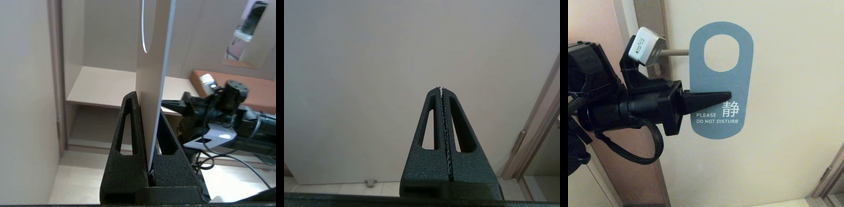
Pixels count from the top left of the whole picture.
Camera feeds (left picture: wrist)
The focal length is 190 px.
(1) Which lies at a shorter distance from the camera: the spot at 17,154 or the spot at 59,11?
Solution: spot at 17,154
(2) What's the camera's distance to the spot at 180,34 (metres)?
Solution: 1.30
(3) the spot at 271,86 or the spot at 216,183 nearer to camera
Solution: spot at 216,183
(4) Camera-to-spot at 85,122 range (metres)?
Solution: 1.39
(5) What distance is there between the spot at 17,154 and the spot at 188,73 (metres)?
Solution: 1.27
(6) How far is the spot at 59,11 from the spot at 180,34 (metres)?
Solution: 0.84
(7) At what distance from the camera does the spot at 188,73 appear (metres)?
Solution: 1.49
